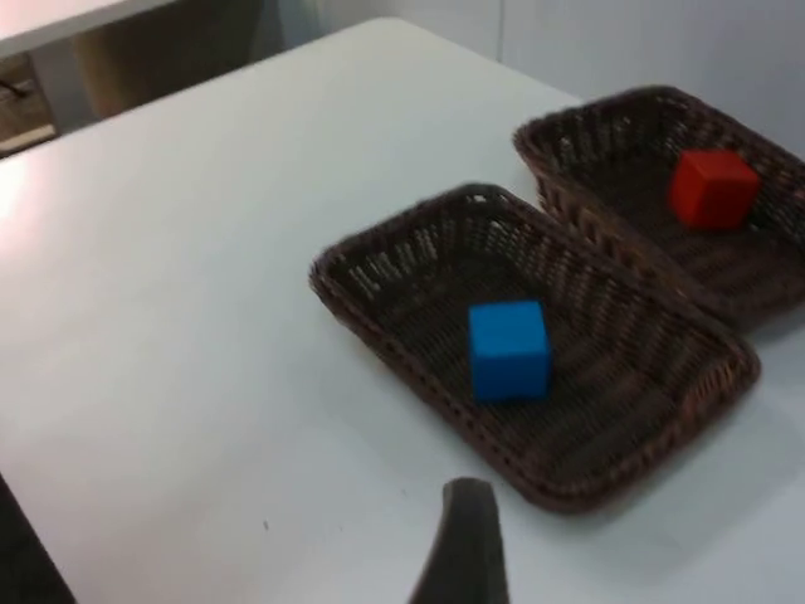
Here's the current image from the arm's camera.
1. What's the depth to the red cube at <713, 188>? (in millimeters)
Approximately 637 mm.
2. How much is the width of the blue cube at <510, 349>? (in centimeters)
It's about 5.2 cm across.
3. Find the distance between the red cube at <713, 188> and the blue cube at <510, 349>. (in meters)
About 0.257 m.
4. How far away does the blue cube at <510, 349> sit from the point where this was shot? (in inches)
20.2 in or so.
